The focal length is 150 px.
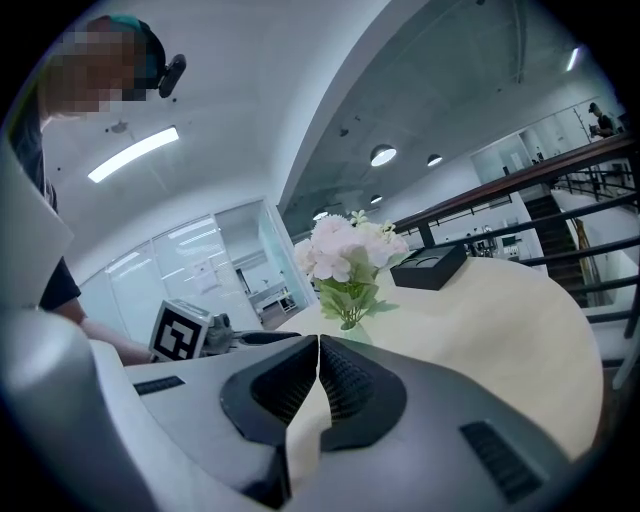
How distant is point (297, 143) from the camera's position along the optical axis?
1.379 meters

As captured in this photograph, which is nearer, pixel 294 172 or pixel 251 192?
pixel 294 172

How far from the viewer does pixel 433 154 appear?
3.203 m

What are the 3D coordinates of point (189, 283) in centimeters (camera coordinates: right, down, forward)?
(-203.4, 38.0, 189.9)

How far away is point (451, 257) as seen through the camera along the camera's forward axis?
16.58 inches

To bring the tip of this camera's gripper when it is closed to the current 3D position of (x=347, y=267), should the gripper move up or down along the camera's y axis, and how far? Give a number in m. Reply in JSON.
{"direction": "up", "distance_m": 0.045}

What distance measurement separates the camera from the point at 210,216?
2126mm

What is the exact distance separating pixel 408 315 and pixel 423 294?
109 millimetres

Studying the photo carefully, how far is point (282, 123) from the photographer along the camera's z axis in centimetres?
145.2

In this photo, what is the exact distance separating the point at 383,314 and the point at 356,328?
250 millimetres

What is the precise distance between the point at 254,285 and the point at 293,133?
3.212 metres

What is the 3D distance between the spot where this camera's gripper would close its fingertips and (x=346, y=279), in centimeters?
6.1

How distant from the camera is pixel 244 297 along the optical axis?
7.306 ft

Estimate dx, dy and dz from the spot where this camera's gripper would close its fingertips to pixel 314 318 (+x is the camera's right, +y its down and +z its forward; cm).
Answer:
(-1.9, 20.9, 53.3)

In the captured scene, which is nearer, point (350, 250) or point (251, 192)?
point (350, 250)

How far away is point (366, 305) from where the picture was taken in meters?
0.205

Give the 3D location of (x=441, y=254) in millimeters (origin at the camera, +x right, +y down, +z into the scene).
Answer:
(424, -16, 447)

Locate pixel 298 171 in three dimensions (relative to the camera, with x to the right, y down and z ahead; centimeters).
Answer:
(-28.4, -113.1, 177.8)

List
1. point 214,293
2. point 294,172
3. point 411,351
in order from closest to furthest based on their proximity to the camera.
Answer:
point 411,351 < point 294,172 < point 214,293

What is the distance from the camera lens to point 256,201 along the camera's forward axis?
2363mm

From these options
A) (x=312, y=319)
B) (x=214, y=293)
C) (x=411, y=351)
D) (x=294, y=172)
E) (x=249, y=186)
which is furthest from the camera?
(x=249, y=186)

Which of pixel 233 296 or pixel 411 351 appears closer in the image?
pixel 411 351

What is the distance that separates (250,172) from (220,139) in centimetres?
75.3

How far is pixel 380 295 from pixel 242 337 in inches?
20.21

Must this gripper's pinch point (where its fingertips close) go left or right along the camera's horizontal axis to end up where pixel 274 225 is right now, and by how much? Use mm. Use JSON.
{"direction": "left", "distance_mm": 758}

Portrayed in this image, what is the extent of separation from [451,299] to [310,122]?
1.622 metres

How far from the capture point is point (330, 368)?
8.5 centimetres
